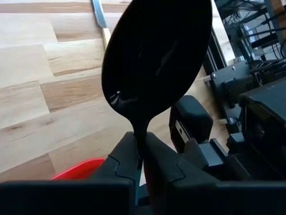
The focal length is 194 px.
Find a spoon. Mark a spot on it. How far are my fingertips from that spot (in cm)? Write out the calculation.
Where the fingertips would meet: at (141, 143), depth: about 11.0 cm
Spoon: at (155, 59), depth: about 9.6 cm
Ahead = object depth - fingertip depth = 9.6 - 11.0 = -1.4 cm
Right of the fingertips: about 0.6 cm
Down from the fingertips: about -4.4 cm
Total distance = sqrt(ahead^2 + right^2 + down^2) = sqrt((-1.4)^2 + 0.6^2 + (-4.4)^2) = 4.7 cm
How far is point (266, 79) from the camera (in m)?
0.372
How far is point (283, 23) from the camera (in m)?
1.072
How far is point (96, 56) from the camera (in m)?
0.298
